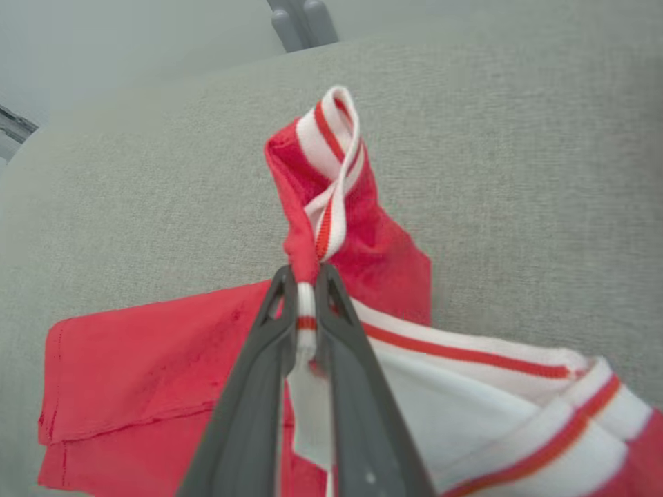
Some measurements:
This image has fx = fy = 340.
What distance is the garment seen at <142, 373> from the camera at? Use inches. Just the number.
9.0
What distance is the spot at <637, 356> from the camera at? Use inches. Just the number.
6.5
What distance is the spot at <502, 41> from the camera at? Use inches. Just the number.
10.2
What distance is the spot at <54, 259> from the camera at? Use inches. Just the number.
13.6
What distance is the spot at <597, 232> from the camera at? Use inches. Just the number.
7.4
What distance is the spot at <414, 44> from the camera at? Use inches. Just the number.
11.4
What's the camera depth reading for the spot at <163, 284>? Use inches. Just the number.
10.7
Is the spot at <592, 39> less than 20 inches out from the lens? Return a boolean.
true
